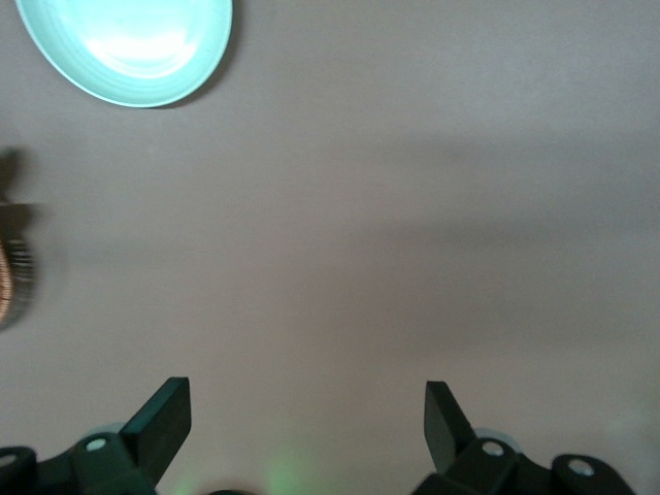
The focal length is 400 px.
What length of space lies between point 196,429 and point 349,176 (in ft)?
1.404

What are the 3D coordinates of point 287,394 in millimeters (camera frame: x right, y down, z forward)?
(-66, 206, 575)

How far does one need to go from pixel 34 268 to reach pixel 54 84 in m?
0.220

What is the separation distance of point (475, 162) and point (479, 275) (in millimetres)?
152

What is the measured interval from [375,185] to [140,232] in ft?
0.947

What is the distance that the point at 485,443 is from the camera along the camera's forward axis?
0.107 m

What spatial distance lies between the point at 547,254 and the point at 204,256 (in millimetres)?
447

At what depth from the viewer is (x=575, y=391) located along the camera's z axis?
616 mm

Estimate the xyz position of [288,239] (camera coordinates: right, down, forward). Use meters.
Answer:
(-0.056, -0.015, 0.496)

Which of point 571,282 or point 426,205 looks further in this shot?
point 571,282

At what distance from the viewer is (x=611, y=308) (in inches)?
22.45

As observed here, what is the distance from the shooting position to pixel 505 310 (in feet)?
1.827

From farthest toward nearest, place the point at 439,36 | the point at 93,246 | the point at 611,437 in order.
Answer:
the point at 611,437
the point at 93,246
the point at 439,36

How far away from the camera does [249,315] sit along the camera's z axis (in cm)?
52.7

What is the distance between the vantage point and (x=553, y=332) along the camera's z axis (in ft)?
1.888

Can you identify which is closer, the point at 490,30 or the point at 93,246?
the point at 490,30

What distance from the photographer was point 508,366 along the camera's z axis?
0.590 metres

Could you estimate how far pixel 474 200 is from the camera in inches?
19.66

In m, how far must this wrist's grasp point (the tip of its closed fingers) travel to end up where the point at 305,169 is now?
0.345

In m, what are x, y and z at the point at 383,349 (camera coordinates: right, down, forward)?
(0.070, 0.137, 0.562)

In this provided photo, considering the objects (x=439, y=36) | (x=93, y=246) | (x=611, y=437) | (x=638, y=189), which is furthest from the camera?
(x=611, y=437)

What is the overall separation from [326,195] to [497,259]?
24.4 centimetres

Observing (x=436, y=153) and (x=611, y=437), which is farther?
(x=611, y=437)

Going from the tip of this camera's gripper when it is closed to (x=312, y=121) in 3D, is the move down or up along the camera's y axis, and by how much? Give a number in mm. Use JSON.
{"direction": "up", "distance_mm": 210}

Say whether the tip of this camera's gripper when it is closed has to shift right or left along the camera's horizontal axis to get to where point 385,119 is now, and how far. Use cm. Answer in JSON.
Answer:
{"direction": "right", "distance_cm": 7.0}

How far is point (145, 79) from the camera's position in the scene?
41.6cm

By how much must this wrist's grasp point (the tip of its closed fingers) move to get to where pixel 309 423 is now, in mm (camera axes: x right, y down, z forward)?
(-25, 194, 432)
